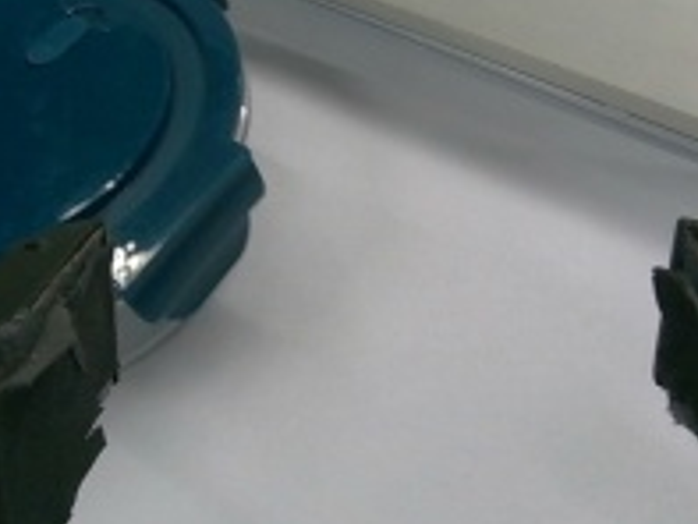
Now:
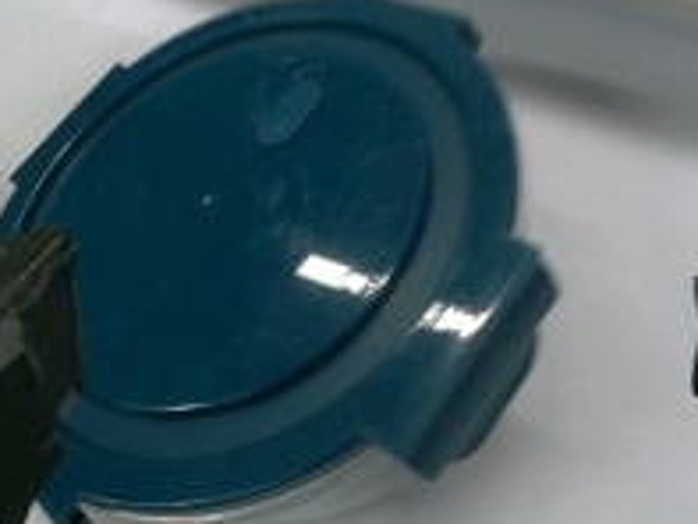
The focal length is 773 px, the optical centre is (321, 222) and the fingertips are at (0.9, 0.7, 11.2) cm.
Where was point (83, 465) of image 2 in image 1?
out of view
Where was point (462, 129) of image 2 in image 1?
[202, 65]
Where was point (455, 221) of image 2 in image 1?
[187, 131]
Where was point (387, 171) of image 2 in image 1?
[136, 92]
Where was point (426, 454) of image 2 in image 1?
[147, 303]
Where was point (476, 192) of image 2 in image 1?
[207, 111]
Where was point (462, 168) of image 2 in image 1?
[198, 94]
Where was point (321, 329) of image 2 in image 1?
[62, 204]
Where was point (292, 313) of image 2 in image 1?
[41, 189]
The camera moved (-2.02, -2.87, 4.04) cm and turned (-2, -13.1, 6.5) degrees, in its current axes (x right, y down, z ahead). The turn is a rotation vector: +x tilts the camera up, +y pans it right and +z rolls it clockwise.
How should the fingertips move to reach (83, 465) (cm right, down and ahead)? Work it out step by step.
Match in image 1: out of view, so can't triangulate
Estimated depth: about 16.7 cm
Right of the camera = (x - centre x) * depth / focal length = (83 - 321) * 16.7 / 773 = -5.1 cm
Down from the camera = (y - centre y) * depth / focal length = (465 - 222) * 16.7 / 773 = 5.2 cm
Offset = (right, down, depth) - fingertips = (-5.1, 5.2, 16.7) - (0.9, 0.7, 11.2) = (-6.0, 4.5, 5.5) cm
Between the fingers? no
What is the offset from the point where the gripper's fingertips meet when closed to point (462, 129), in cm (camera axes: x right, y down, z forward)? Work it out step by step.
Match in image 1: (202, 65)
Lens distortion: small
Without the rotation = (202, 65) rotated by (2, 13.1, -6.5) degrees = (361, 43)
Shift in x = 361 - 462 = -101 px
Pixels from centre = 361 - 321 = 40 px
Depth = (focal length * move right - pixels from centre * move ahead) / shift = (773 * (-2.02) - 40 * 4.04) / (-101) = (-1561.46 - 161.6) / (-101) = -1723.06 / (-101) = 17.1 cm
Right of the camera = (x - centre x) * depth / focal length = (462 - 321) * 17.1 / 773 = 3.1 cm
Down from the camera = (y - centre y) * depth / focal length = (129 - 222) * 17.1 / 773 = -2.1 cm
Offset = (right, down, depth) - fingertips = (3.1, -2.1, 17.1) - (0.9, 0.7, 11.2) = (2.2, -2.8, 5.9) cm
Between the fingers? no
